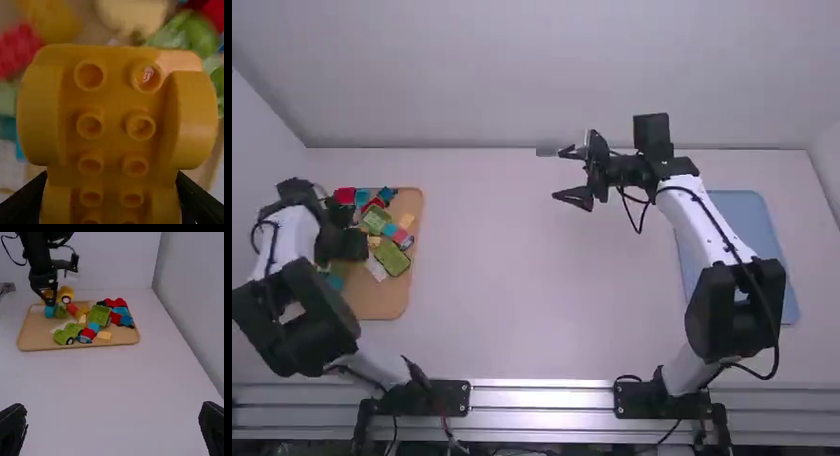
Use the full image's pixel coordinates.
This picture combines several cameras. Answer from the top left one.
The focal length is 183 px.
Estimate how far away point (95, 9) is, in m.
0.160
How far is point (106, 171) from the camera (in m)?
0.065
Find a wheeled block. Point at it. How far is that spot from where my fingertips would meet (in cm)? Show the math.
Where the fingertips would meet: at (110, 180), depth ≈ 9.5 cm
Wheeled block: at (114, 109), depth ≈ 5.7 cm
Ahead = object depth − fingertip depth = 5.7 − 9.5 = -3.8 cm
Right of the fingertips ≈ 0.1 cm
Down from the fingertips ≈ -3.6 cm
Total distance = √(ahead² + right² + down²) = √((-3.8)² + 0.1² + (-3.6)²) = 5.2 cm
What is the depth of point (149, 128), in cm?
5.7
